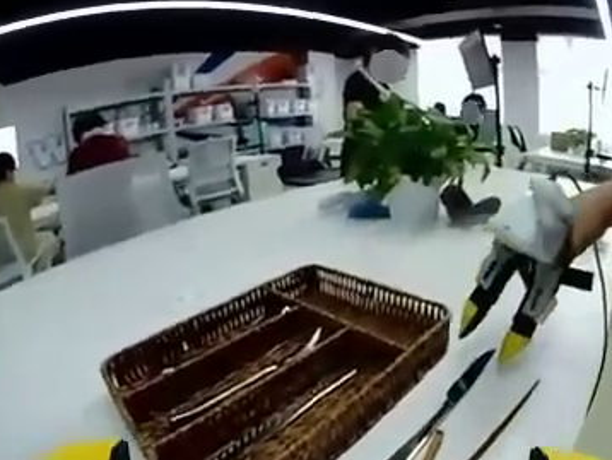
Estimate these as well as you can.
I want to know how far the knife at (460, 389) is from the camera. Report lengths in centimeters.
About 32.9 centimeters
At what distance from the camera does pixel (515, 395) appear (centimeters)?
About 30.1 centimeters
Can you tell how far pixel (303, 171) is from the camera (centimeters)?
About 217.1 centimeters
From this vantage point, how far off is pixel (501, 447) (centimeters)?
About 24.4 centimeters
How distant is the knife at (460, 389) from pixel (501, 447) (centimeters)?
About 8.9 centimeters
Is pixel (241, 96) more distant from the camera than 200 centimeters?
Yep
